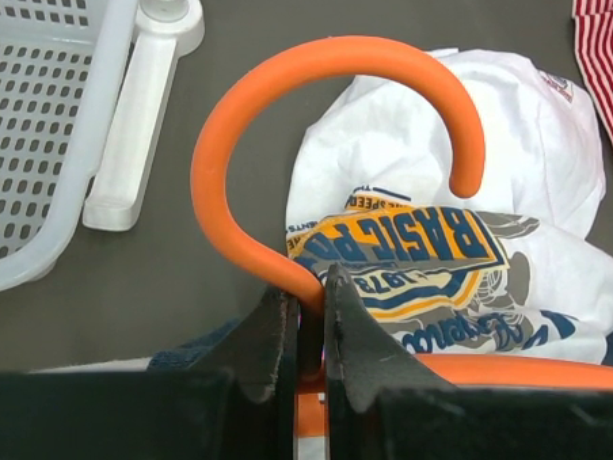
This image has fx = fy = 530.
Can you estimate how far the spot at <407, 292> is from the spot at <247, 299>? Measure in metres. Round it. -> 0.11 metres
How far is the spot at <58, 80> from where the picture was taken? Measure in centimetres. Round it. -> 38 centimetres
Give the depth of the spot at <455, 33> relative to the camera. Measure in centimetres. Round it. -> 47 centimetres
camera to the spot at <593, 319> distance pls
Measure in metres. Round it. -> 0.35 metres
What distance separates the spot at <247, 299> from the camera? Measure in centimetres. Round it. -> 34 centimetres
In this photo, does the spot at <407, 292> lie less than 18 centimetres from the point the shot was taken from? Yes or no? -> no
